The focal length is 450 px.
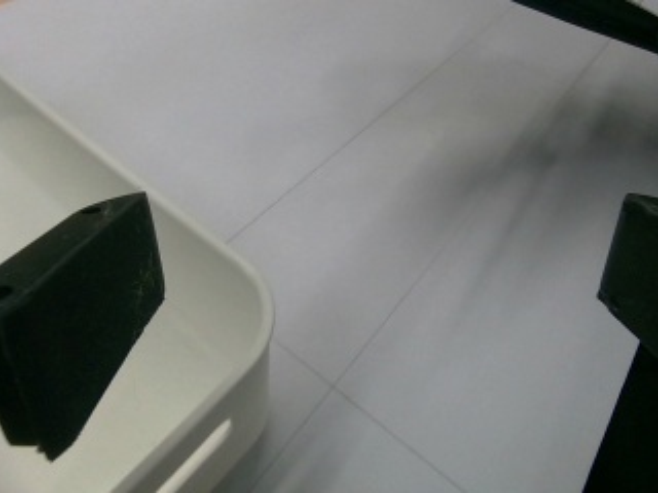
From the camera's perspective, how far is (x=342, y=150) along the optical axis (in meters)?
0.287

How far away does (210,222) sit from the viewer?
248mm

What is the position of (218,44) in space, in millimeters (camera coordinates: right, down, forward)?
(-85, -158, 350)

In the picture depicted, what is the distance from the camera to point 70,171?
0.182 m

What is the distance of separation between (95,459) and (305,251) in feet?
0.422

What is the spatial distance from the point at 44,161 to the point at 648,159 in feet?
1.202

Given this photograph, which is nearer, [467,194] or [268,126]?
[467,194]

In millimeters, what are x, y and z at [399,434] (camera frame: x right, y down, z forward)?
(30, 80, 187)

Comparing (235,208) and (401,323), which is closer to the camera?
(401,323)

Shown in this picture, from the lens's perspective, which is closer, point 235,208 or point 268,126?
point 235,208

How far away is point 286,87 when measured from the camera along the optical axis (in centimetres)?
32.2

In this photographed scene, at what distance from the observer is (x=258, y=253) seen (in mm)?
237

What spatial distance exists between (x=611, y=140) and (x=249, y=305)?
30.4cm

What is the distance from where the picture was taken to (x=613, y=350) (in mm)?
214

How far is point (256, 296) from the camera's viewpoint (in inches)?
4.75

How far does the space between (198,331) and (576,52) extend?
0.383m

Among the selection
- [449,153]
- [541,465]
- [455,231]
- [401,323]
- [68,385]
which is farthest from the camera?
[449,153]

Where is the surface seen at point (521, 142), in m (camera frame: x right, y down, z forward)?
(0.133, -0.072, 0.300)

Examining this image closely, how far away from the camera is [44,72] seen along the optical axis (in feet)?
1.043

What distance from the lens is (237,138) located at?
0.289 m

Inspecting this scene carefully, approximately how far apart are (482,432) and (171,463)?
13.7 cm

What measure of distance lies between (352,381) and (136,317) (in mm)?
135

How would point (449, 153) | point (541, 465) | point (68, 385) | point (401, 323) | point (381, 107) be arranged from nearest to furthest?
point (68, 385), point (541, 465), point (401, 323), point (449, 153), point (381, 107)
